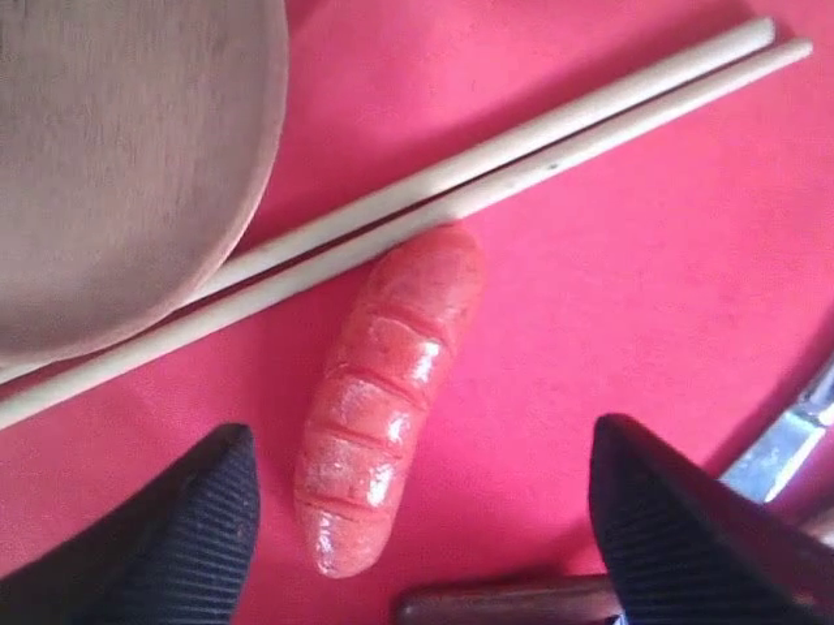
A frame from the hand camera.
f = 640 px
What's the depth of the sausage near (378,391) in this frame?
Answer:
5.9 inches
The sausage near (378,391) sideways from the fingers: how far?
Answer:
0.4 inches to the left
